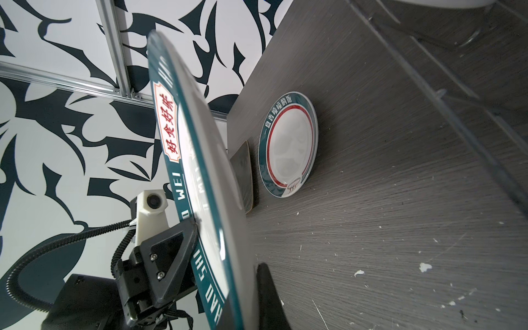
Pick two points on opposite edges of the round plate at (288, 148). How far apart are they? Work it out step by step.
True size ≈ 19.5 cm
Edges: (282, 197), (294, 92)
Size in pixels = √((294 - 282)² + (197 - 92)²) = 106 px
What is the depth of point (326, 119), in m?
0.309
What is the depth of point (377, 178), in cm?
22.8
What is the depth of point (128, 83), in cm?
66.7
